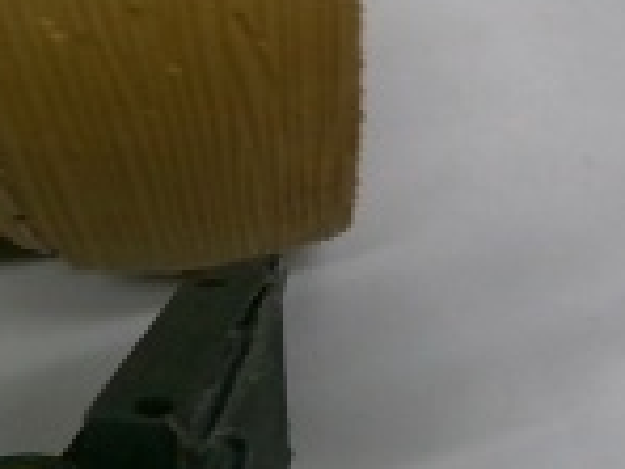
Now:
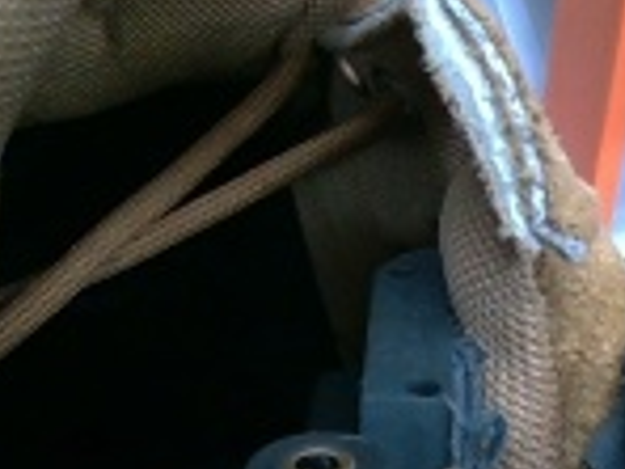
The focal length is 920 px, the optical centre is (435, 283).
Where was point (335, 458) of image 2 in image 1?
on the gripper
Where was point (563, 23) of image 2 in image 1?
out of view
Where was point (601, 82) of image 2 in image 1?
out of view
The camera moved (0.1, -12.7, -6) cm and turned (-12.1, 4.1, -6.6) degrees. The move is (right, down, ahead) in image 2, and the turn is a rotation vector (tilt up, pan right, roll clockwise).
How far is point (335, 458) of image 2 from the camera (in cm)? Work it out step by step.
In image 1: it moves with the camera, so can't triangulate
Depth by eye ≈ 7.4 cm
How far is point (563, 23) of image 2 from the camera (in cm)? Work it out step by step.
In image 1: out of view, so can't triangulate
Depth by eye ≈ 22.1 cm
